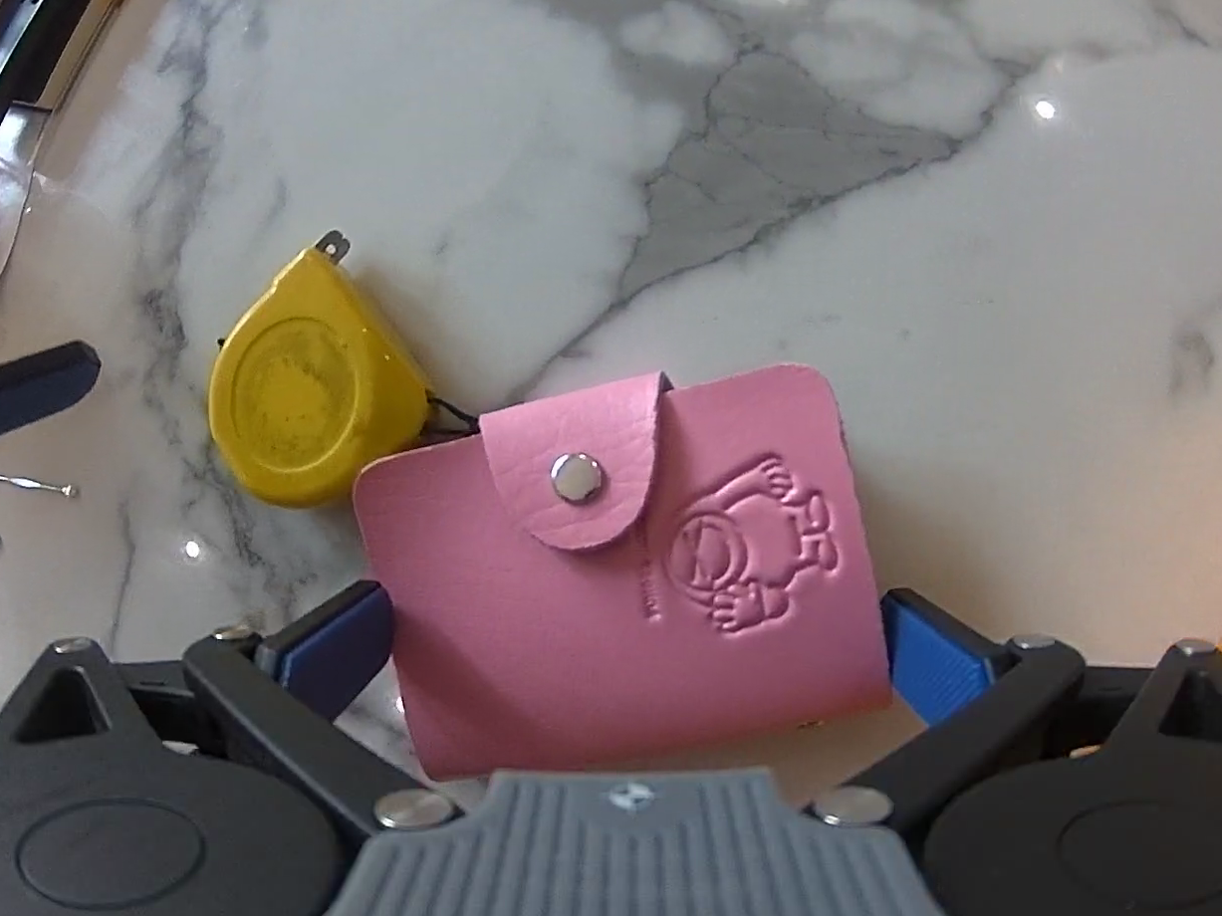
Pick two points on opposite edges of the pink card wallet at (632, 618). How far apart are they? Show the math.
Physical size: about 6.3 cm
Edges: (581, 390), (663, 757)
Apparent size = sqrt((663 - 581)^2 + (757 - 390)^2) = 376 px
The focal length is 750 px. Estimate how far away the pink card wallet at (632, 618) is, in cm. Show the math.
Distance from the camera = focal length * physical size / apparent size = 750 * 6.3 / 376 = 12.6 cm
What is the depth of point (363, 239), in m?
0.191
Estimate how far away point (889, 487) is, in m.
0.173
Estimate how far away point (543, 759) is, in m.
0.120
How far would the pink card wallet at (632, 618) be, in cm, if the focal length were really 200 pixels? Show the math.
Distance from the camera = focal length * physical size / apparent size = 200 * 6.3 / 376 = 3.4 cm
